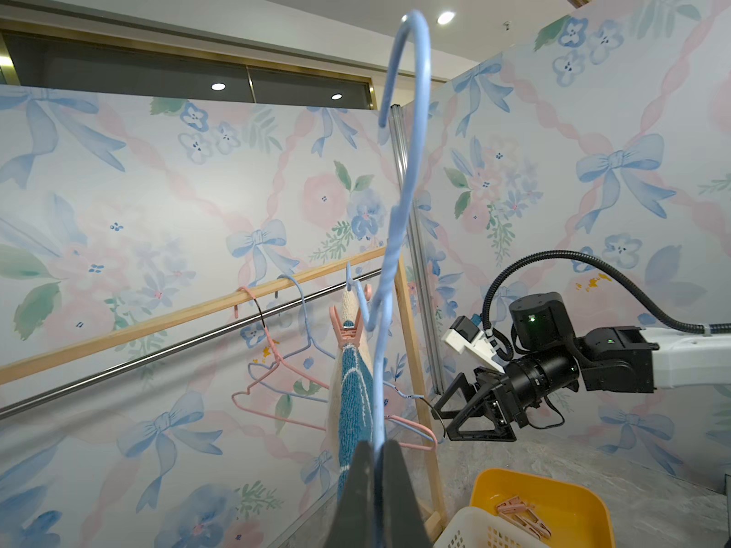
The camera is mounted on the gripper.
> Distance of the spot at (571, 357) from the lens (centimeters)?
41.5 centimeters
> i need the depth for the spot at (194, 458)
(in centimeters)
64.0 centimeters
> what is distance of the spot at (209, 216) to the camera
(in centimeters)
66.9 centimeters
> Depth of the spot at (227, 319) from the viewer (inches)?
27.2 inches
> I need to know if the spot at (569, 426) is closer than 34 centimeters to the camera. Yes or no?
no
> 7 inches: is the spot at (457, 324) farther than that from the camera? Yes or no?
yes
